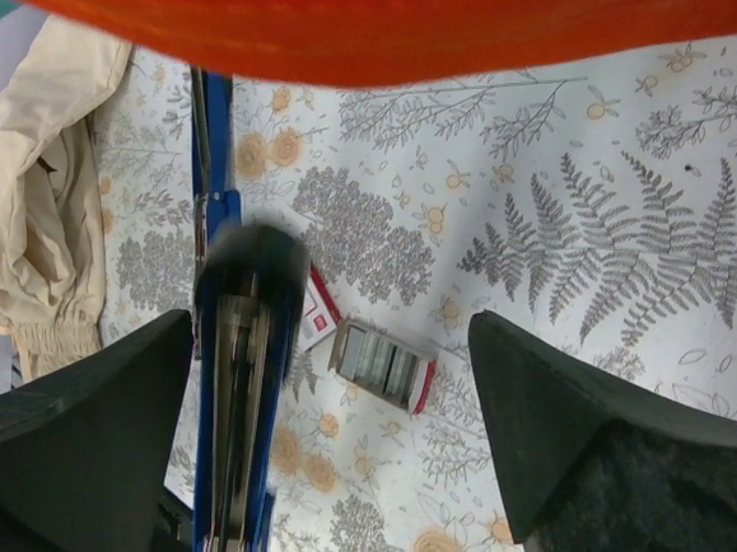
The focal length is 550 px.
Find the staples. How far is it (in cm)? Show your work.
Position in the image: (377, 360)
Opposite edges: (369, 392), (391, 336)
Size in the image = sqrt((391 - 369)^2 + (392 - 336)^2) = 60 px
True size ≈ 4.3 cm
Distance from the camera = focal length * true size / size in the image = 550 * 4.3 / 60 = 39.4 cm
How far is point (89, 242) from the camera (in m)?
0.60
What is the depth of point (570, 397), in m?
0.09
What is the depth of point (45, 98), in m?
0.56
